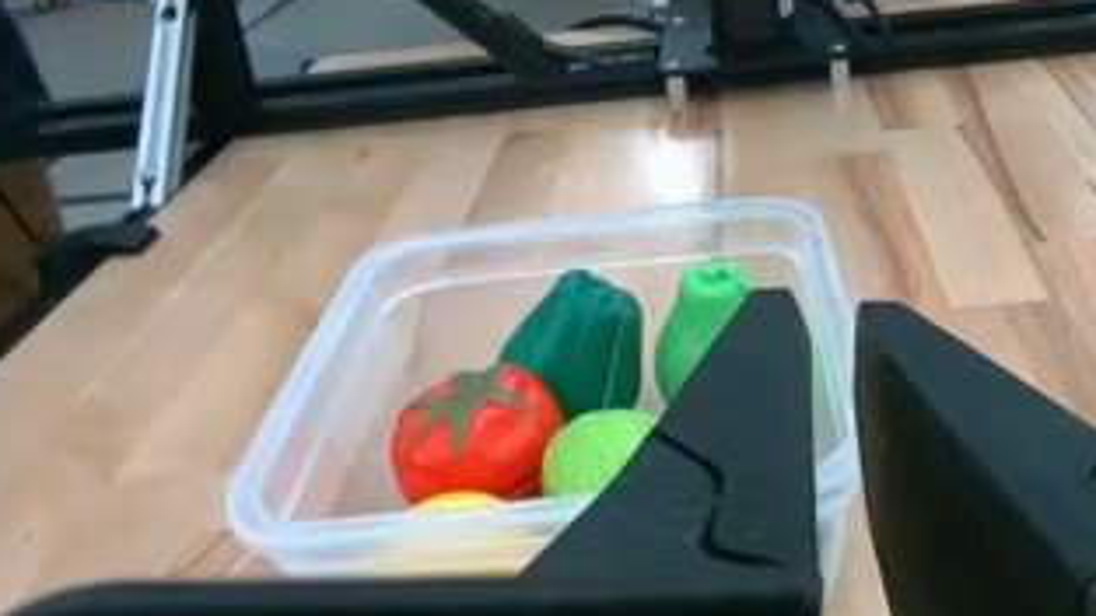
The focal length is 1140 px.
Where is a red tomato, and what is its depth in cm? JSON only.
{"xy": [474, 435], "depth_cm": 34.2}
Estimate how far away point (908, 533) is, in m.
0.084
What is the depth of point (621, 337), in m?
0.388
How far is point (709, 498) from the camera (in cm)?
6.7
